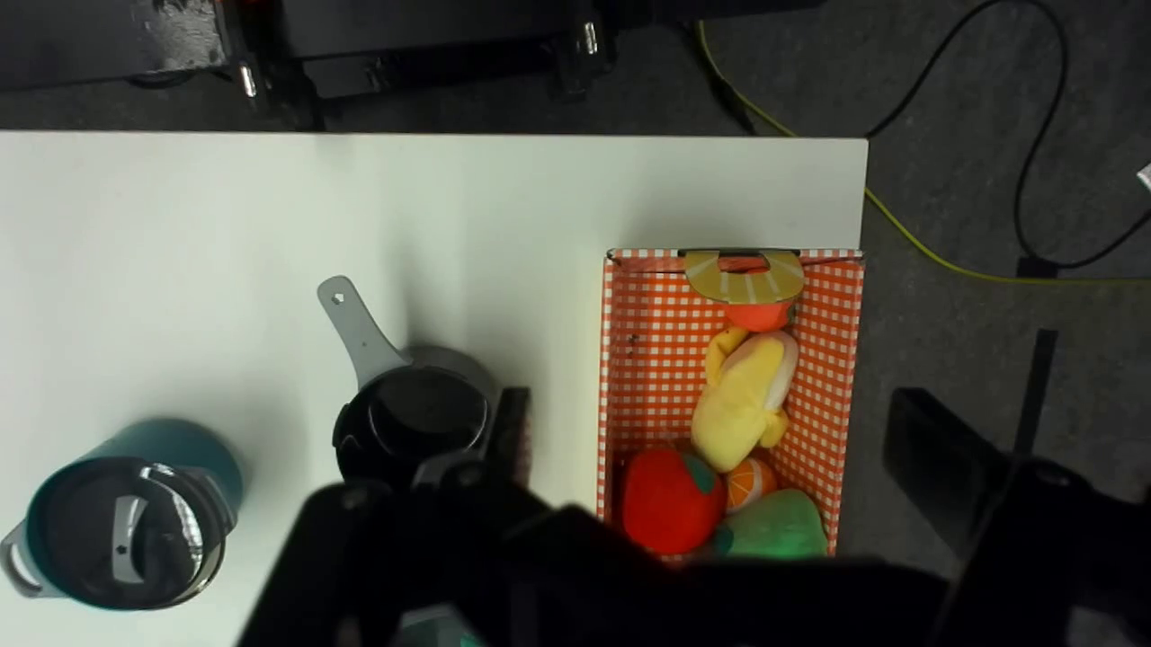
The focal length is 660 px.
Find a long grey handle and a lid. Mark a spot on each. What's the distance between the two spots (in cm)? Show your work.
Long grey handle: pixel (373, 356), depth ≈ 44.2 cm
Lid: pixel (126, 519), depth ≈ 42.1 cm
Difference across the image ≈ 18.3 cm
Depth difference = 44.2 - 42.1 = 2.1 cm
Distance = √(difference across the image² + depth difference²) = √(18.3² + 2.1²) = 18.4 cm
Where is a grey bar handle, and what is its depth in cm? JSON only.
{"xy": [30, 589], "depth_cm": 43.9}
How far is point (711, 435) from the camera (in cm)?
51.0
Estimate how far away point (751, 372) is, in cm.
48.4
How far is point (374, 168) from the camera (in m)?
0.486
